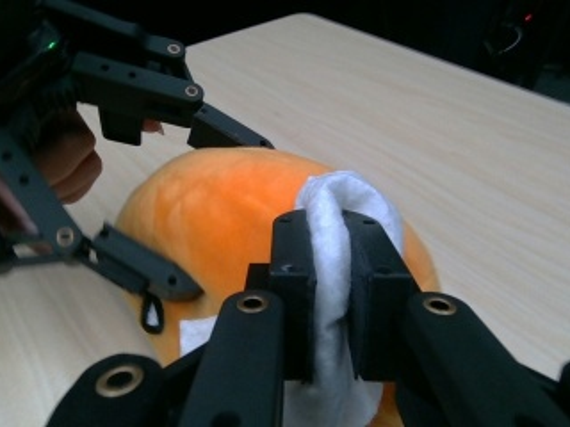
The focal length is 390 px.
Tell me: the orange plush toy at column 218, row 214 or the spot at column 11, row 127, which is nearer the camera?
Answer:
The orange plush toy at column 218, row 214.
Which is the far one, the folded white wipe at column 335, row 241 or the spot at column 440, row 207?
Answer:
The spot at column 440, row 207.
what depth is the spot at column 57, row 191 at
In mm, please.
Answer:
185 mm.
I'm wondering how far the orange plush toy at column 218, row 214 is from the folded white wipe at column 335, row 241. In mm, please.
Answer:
38 mm.
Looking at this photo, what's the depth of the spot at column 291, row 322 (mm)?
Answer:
74 mm.
